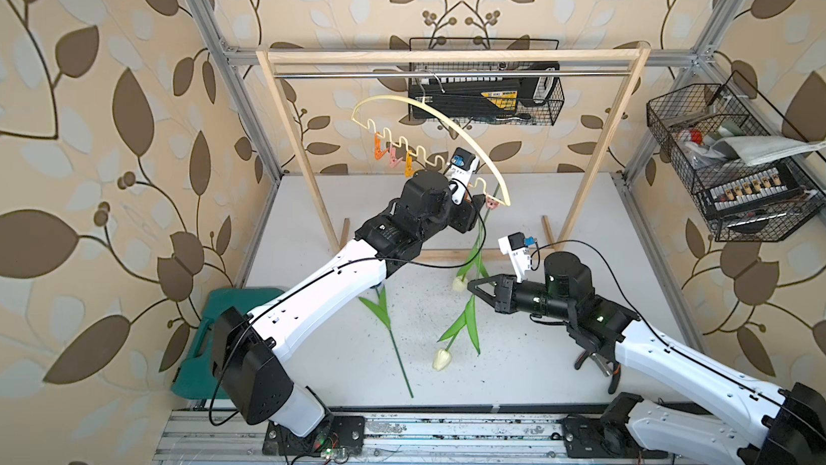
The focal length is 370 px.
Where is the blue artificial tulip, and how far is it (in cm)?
(380, 307), 92.5 cm
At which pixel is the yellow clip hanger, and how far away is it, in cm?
(382, 138), 79.6 cm
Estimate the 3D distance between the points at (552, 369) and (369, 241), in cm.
57.1
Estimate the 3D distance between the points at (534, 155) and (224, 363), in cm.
102.4
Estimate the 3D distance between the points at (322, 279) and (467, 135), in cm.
34.1
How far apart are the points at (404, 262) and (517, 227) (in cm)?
62.1
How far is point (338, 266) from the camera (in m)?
0.495
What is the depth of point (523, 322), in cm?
68.0
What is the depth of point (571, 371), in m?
0.839
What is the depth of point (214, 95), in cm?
93.8
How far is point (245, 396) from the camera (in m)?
0.422
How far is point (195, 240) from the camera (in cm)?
86.8
